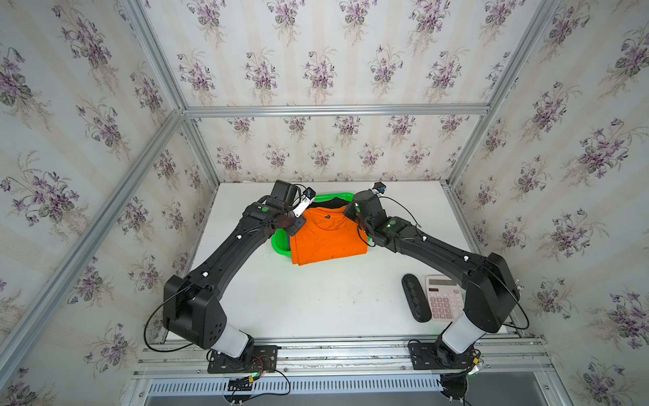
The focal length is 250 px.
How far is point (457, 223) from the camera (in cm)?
109.1
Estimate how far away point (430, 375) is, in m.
0.725
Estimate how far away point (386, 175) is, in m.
1.249
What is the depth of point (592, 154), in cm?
64.5
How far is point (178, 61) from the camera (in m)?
0.839
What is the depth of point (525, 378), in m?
0.730
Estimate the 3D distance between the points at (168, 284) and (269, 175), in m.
0.858
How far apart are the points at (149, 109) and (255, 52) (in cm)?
39.6
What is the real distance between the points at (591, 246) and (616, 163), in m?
0.218
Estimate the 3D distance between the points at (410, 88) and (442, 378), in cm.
97.1
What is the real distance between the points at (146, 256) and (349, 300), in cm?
68.8
